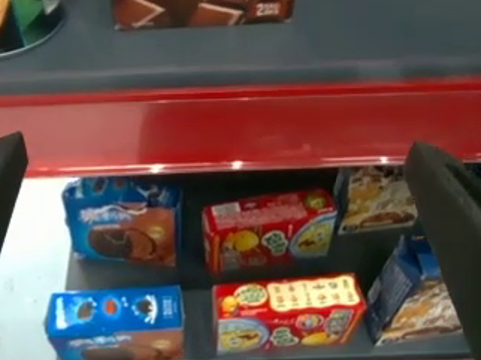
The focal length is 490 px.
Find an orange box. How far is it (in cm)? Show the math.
Location: (303, 311)
Opposite edges: (218, 319), (365, 306)
Size in the image = √((365 − 218)² + (319 − 306)²) = 148 px
Actual size ≈ 15.3 cm
Distance from the camera = focal length × actual size ÷ size in the image = 490 × 15.3 ÷ 148 = 50.7 cm
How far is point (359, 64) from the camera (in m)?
0.23
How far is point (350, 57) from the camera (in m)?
0.23
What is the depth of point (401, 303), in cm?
48.5
